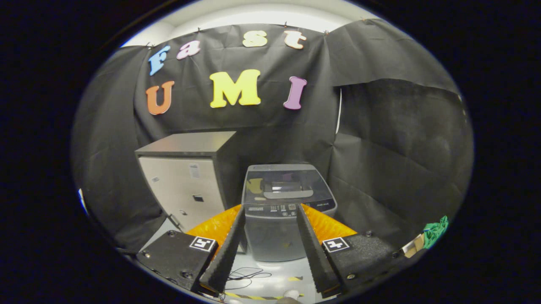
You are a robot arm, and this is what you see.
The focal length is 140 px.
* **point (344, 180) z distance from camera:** 65 centimetres.
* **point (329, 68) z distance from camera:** 51 centimetres.
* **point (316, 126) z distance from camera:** 64 centimetres.
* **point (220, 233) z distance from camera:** 8 centimetres.
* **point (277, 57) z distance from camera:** 48 centimetres.
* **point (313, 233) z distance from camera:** 8 centimetres.
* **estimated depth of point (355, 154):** 60 centimetres.
